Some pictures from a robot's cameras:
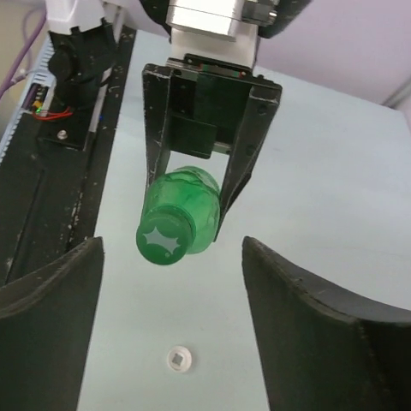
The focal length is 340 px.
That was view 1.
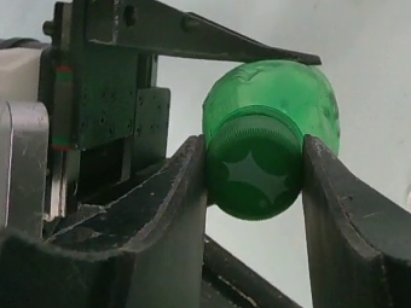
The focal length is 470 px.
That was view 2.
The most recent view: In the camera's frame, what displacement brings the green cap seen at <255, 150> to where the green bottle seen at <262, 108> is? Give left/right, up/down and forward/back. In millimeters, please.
Right by 2 mm; up by 12 mm; forward by 14 mm.
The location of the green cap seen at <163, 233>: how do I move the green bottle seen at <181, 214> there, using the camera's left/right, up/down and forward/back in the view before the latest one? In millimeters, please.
Left by 9 mm; down by 10 mm; back by 10 mm.
